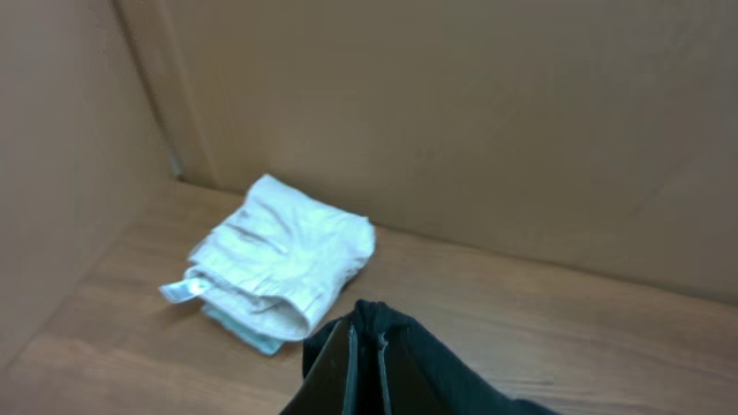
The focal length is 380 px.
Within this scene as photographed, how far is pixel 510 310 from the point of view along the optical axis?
72.0 centimetres

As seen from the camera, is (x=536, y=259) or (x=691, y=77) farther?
(x=536, y=259)

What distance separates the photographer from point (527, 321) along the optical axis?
2.325 feet

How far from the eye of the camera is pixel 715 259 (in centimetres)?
69.8

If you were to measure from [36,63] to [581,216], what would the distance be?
865mm

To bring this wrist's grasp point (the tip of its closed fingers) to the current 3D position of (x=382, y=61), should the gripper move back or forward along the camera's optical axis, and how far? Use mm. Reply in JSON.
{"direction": "forward", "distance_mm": 438}

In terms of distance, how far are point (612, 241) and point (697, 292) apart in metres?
0.259

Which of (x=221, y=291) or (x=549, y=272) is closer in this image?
(x=221, y=291)

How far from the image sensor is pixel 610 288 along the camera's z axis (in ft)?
2.569

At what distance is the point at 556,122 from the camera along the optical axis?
0.546 m

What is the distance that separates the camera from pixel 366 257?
0.652m

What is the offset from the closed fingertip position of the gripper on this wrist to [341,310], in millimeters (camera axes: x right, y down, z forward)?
(-50, 151, 583)

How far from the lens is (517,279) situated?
2.530 ft

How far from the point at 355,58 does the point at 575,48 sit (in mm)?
288

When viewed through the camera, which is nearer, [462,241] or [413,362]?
[413,362]

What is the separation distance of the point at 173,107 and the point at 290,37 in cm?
30.2

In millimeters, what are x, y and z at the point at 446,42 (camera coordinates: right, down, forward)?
(101, -219, 491)

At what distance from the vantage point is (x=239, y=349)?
1.998 ft

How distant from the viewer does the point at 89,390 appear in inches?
21.42

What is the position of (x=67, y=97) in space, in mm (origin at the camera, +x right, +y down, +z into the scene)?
(-438, -161, 536)

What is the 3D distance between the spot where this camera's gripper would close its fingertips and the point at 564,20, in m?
0.488

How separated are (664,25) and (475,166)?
0.301m

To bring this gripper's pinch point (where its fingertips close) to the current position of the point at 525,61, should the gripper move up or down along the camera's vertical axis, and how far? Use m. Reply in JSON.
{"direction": "up", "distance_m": 0.226}

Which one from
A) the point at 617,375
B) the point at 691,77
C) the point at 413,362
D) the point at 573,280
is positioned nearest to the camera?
the point at 413,362

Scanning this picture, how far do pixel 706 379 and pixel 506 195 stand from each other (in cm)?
48.8

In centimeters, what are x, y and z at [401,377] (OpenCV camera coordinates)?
(0.6, 3.0, 6.5)

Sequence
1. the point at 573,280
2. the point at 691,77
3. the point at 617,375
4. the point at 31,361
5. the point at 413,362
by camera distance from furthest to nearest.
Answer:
the point at 573,280
the point at 617,375
the point at 31,361
the point at 691,77
the point at 413,362
